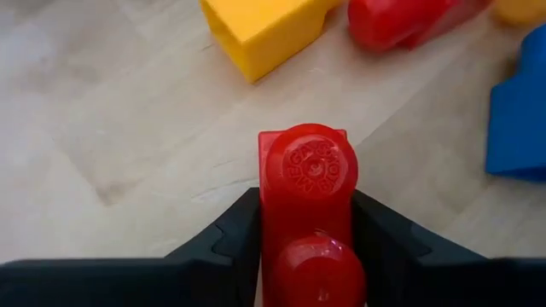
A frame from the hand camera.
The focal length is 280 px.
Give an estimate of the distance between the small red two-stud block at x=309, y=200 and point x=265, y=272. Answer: ~2.7 cm
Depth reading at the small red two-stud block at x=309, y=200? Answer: ~7.6 cm
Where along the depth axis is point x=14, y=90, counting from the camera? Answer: ~11.8 cm
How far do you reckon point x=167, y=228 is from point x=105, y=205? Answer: ~2.7 cm
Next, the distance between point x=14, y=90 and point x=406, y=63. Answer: ~16.9 cm
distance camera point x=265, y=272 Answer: ~8.3 cm
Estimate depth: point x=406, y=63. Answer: ~11.8 cm
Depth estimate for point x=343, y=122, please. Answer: ~11.5 cm
